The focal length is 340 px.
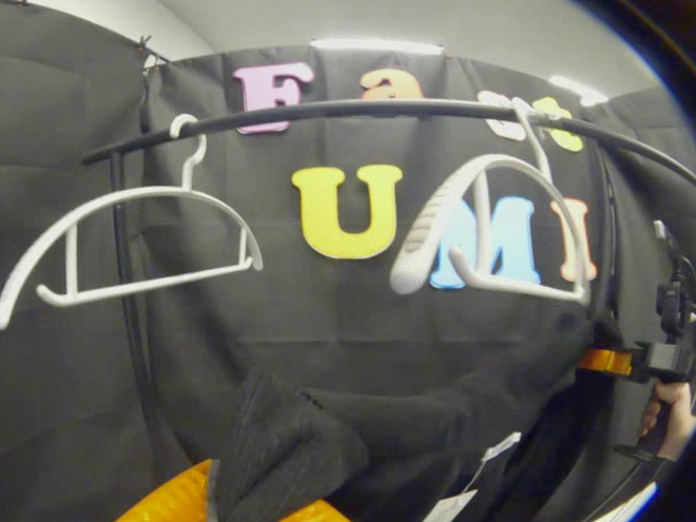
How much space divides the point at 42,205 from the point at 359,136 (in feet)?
3.099

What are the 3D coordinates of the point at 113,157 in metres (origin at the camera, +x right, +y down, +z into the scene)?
(-0.252, -0.145, 0.299)

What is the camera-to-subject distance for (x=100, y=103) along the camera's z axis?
0.741 metres

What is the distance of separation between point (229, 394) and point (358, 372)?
41.7 cm

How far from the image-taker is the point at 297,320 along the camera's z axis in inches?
37.88

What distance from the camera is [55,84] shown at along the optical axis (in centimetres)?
55.8

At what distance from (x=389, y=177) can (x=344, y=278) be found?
1.225 feet

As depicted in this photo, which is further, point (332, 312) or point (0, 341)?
point (332, 312)

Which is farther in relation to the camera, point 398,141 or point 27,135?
point 398,141

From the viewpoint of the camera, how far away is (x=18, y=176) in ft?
1.513

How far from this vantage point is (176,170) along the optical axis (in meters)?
0.951

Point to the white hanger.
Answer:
(501, 223)

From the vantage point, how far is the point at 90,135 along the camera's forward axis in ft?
2.286

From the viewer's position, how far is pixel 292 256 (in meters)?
0.973

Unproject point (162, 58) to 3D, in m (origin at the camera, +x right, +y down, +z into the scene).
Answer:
(-0.674, -1.042, 1.060)

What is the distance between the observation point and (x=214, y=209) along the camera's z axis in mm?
954

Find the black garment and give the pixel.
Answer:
(394, 432)

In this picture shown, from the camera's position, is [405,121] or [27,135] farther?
[405,121]

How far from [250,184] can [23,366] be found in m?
0.867
